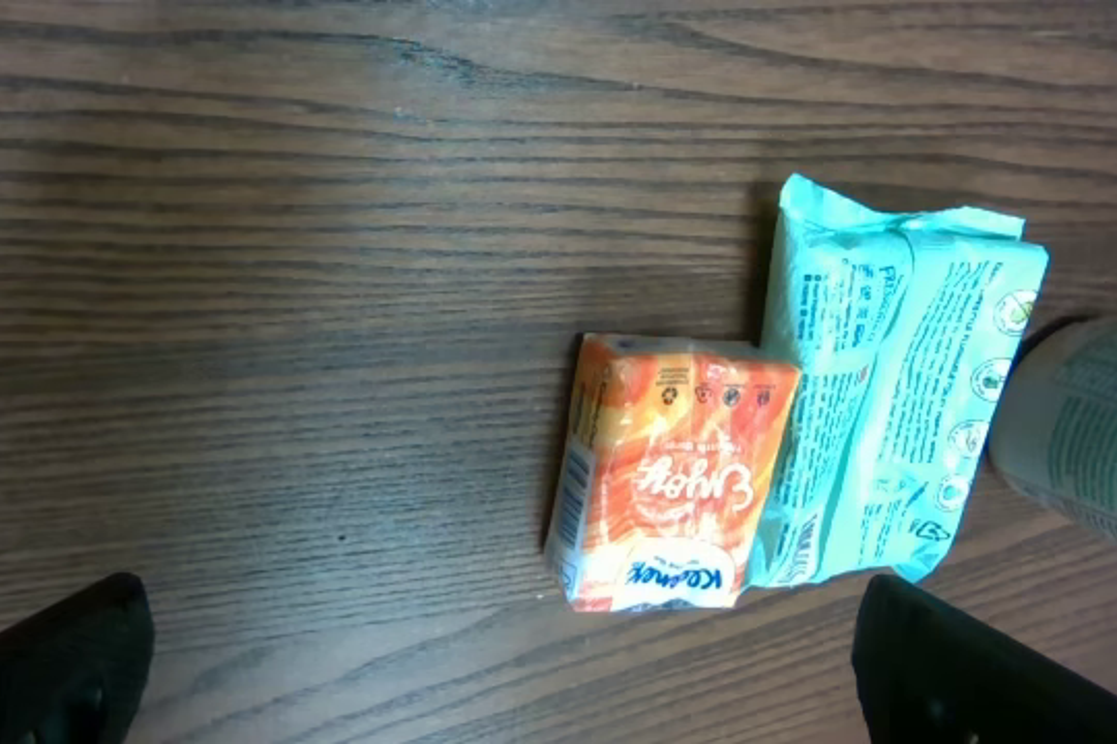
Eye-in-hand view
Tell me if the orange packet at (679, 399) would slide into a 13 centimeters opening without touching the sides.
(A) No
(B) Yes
(B)
